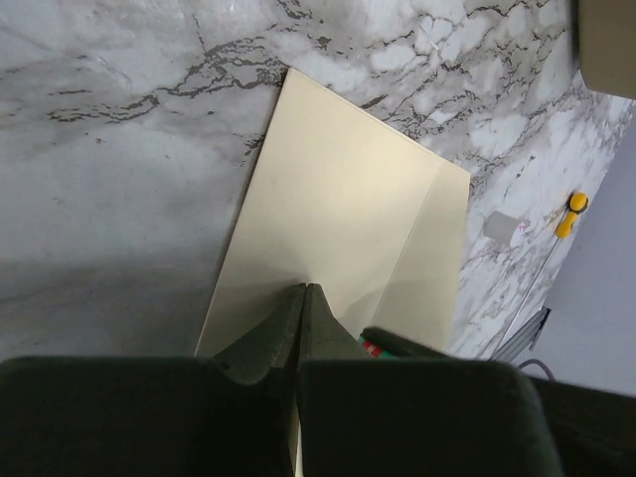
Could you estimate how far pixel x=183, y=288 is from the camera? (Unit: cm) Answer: Approximately 11.4 centimetres.
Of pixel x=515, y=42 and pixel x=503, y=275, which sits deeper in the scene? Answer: Pixel x=503, y=275.
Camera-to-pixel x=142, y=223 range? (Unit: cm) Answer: Approximately 9.7 centimetres.
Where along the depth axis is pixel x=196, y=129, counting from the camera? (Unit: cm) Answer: Approximately 9.6 centimetres.
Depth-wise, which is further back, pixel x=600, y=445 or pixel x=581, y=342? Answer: Pixel x=581, y=342.
